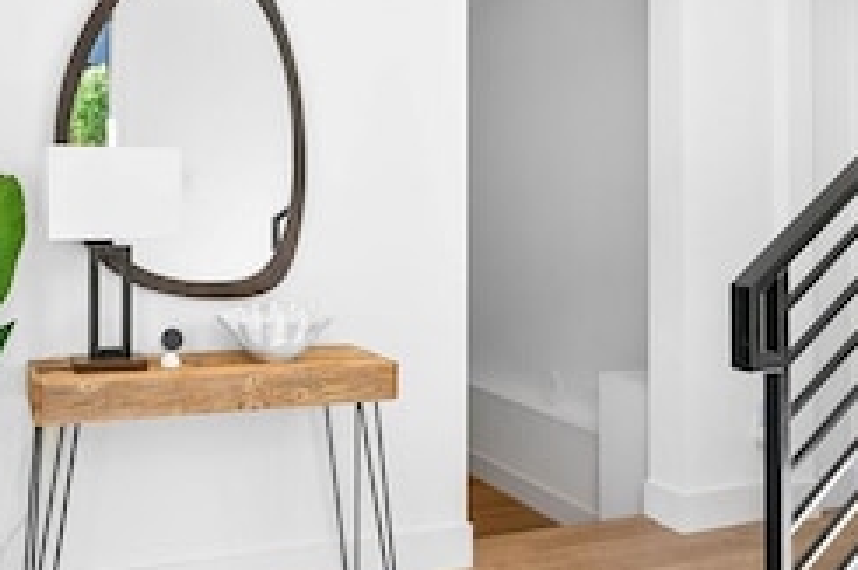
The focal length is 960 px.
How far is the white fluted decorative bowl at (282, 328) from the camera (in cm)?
271.7
